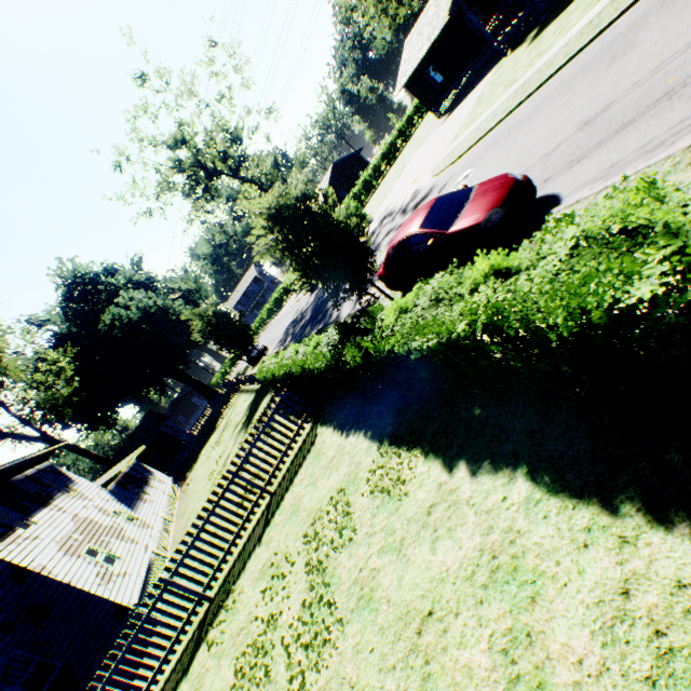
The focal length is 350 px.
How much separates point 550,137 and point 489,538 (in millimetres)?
10181

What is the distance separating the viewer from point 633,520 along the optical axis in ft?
9.95

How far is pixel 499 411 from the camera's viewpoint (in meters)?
5.05

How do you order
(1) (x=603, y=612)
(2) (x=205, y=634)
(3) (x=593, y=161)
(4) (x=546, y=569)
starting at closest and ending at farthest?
(1) (x=603, y=612), (4) (x=546, y=569), (3) (x=593, y=161), (2) (x=205, y=634)

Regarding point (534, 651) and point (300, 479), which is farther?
point (300, 479)

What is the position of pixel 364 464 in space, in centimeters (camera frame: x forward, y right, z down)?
(727, 40, 251)

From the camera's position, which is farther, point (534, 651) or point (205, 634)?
point (205, 634)

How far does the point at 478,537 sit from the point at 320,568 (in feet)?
11.7

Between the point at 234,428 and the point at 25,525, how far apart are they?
11.3 meters

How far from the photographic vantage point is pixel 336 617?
5262 millimetres

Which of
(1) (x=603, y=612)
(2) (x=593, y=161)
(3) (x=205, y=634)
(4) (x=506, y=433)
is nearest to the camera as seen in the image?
(1) (x=603, y=612)

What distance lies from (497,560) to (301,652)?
384 cm

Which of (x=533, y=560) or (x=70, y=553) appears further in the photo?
(x=70, y=553)

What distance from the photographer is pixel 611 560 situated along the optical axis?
299cm

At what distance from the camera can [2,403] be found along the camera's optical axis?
31.7m

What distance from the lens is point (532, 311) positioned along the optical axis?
10.7 ft

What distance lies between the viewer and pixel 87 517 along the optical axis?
1636 centimetres

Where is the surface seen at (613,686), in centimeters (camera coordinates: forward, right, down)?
(255, 198, 252)

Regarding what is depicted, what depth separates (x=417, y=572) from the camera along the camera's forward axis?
457 cm

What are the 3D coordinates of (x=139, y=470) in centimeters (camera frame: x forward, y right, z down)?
(2766, -1646, 998)

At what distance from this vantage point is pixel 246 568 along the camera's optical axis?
905 centimetres

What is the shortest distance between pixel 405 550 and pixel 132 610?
12.9 metres

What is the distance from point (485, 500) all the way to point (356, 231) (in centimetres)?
737
